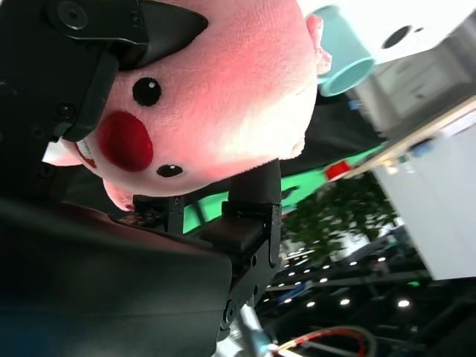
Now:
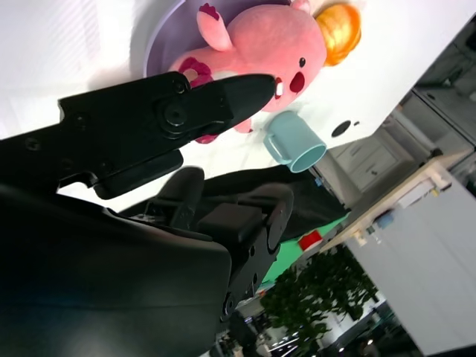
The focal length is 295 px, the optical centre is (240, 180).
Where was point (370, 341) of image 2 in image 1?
[382, 259]
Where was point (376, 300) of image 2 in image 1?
[395, 225]
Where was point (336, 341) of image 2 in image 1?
[349, 255]
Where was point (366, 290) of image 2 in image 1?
[386, 215]
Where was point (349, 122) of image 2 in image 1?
[407, 28]
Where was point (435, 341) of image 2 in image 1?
[449, 269]
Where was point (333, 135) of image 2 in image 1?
[385, 46]
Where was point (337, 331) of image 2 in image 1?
[351, 248]
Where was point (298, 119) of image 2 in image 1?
[340, 20]
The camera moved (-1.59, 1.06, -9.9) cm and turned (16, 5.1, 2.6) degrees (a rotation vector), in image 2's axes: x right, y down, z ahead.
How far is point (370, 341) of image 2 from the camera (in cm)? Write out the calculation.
In image 1: (382, 259)
Lens distortion: small
With the camera's turn undone = (382, 259) rotated by (-16, -5.1, -2.6) degrees = (371, 345)
Disparity in y = 345 - 341 = 4 px, too small to triangulate
Estimated depth ~ 491.4 cm
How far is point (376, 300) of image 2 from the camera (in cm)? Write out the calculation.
In image 1: (395, 225)
Lens distortion: small
With the camera's turn undone = (395, 225) rotated by (-16, -5.1, -2.6) degrees = (378, 304)
Disparity in y = 304 - 300 = 4 px, too small to triangulate
Estimated depth ~ 475.3 cm
